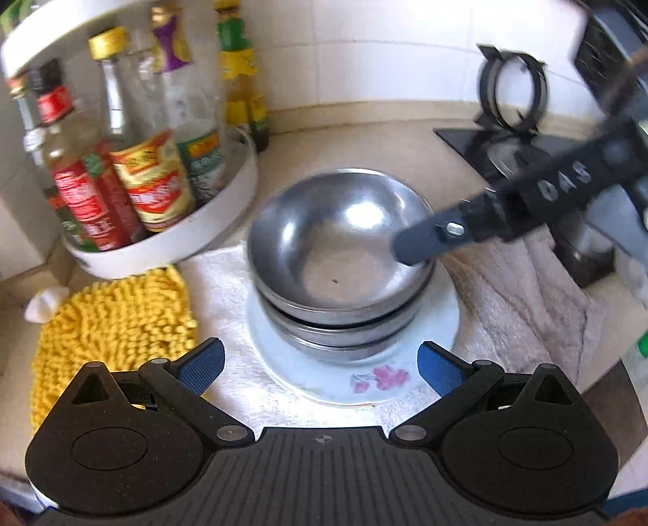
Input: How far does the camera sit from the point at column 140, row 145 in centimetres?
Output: approx. 20.1cm
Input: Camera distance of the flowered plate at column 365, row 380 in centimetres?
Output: approx. 19.4cm
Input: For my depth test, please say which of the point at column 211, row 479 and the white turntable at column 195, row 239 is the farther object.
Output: the white turntable at column 195, row 239
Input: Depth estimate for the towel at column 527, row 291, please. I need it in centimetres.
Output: approx. 25.9cm
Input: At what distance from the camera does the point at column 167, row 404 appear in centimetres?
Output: approx. 6.8cm
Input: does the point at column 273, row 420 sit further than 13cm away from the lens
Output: yes
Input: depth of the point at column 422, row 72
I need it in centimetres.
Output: approx. 46.2cm
